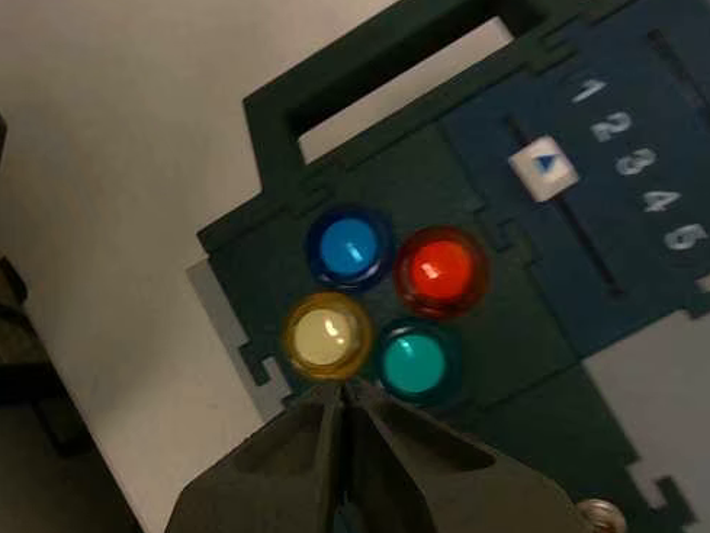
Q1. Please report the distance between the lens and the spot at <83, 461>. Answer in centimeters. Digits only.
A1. 52.9

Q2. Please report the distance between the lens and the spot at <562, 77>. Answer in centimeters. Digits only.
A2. 22.6

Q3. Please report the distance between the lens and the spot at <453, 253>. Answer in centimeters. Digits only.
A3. 21.6

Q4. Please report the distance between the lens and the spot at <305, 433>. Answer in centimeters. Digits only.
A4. 10.4

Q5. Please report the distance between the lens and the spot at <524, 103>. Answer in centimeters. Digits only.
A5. 22.6

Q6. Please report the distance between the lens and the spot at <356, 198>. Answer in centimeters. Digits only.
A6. 23.1

